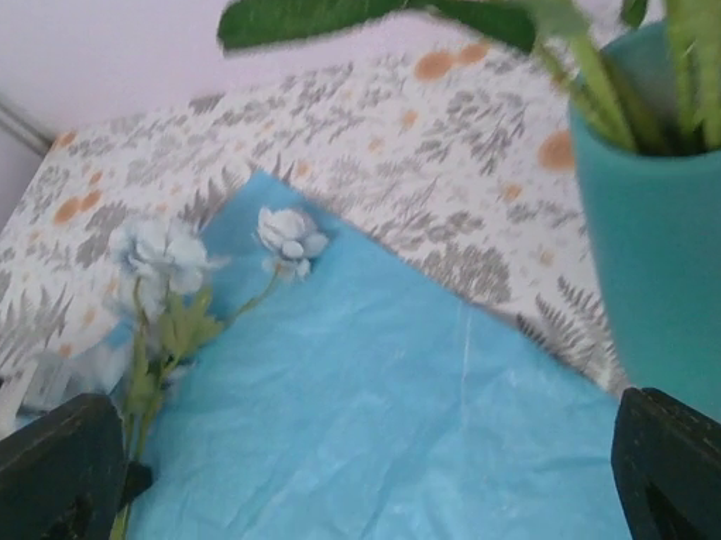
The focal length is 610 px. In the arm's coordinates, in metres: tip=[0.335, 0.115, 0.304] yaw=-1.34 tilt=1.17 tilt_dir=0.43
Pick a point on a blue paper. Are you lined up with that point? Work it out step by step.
Blue paper: pixel (370, 419)
Spot straight below the gripper: below the picture
Error right in the picture ~ -0.144 m
Error up in the picture ~ 0.115 m
Picture right, in the arm's axes = (cos(yaw), sin(yaw)) = (cos(-1.34), sin(-1.34)) = (0.229, -0.973)
Picture up, in the arm's axes = (-sin(yaw), cos(yaw)) = (0.973, 0.229)
Move = error right * picture right + error up * picture up = -0.144 * (0.229, -0.973) + 0.115 * (0.973, 0.229) = (0.079, 0.166) m
Target = tip + move = (0.335, 0.115) + (0.079, 0.166) = (0.414, 0.281) m
Length of the move = sqrt(0.079**2 + 0.166**2) = 0.184 m
Lined up (within 0.02 m)? 0.184 >= 0.02, so no
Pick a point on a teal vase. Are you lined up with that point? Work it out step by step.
Teal vase: pixel (701, 222)
Spot straight below the gripper: below the picture
Error right in the picture ~ 0.067 m
Error up in the picture ~ 0.086 m
Picture right, in the arm's axes = (cos(yaw), sin(yaw)) = (cos(-1.34), sin(-1.34)) = (0.229, -0.973)
Picture up, in the arm's axes = (-sin(yaw), cos(yaw)) = (0.973, 0.229)
Move = error right * picture right + error up * picture up = 0.067 * (0.229, -0.973) + 0.086 * (0.973, 0.229) = (0.099, -0.045) m
Target = tip + move = (0.335, 0.115) + (0.099, -0.045) = (0.434, 0.070) m
Length of the move = sqrt(0.099**2 + (-0.045)**2) = 0.109 m
Lined up (within 0.02 m)? 0.109 >= 0.02, so no
